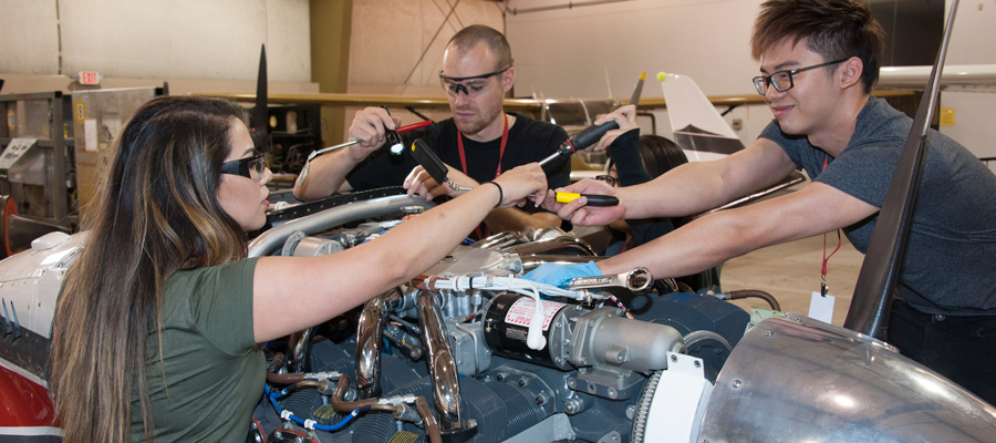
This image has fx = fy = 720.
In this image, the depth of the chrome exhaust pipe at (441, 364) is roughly 124 centimeters.
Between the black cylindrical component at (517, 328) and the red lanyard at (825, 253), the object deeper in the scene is the red lanyard.
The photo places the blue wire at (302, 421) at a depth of 137 centimeters.
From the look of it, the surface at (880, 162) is 135 centimeters from the camera.
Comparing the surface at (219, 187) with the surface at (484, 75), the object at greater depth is the surface at (484, 75).
